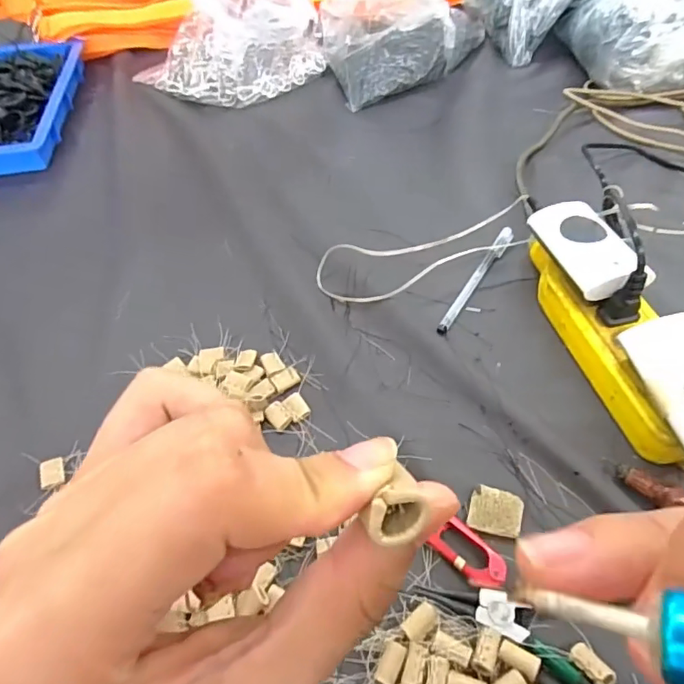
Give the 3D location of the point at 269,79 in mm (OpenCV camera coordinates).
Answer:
(-97, -350, 676)

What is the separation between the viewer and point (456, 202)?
0.510 meters

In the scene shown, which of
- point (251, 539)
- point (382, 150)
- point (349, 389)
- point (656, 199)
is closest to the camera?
point (251, 539)

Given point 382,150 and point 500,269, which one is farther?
point 382,150

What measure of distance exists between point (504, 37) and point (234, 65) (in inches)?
14.16

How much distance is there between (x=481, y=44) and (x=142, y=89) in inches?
18.46

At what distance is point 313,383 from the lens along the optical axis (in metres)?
0.393

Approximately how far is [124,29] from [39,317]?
0.554m

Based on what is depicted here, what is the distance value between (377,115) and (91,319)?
41.0 centimetres

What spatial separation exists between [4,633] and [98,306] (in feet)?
1.386

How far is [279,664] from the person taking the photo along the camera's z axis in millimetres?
104

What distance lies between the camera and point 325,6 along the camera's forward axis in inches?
27.61

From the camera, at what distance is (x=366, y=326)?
1.405 feet

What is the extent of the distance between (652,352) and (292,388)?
0.808 ft

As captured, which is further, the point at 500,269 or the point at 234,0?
the point at 234,0

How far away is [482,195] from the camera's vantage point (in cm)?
50.6

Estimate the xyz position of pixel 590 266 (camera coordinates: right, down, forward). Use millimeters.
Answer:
(180, -55, 365)

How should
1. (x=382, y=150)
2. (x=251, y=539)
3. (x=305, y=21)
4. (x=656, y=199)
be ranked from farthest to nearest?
(x=305, y=21), (x=382, y=150), (x=656, y=199), (x=251, y=539)

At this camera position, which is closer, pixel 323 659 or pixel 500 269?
pixel 323 659

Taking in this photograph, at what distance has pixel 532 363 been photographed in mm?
388

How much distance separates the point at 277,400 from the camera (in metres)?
0.385

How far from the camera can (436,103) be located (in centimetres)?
62.8

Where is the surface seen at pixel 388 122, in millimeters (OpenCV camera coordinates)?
(58, -269, 619)
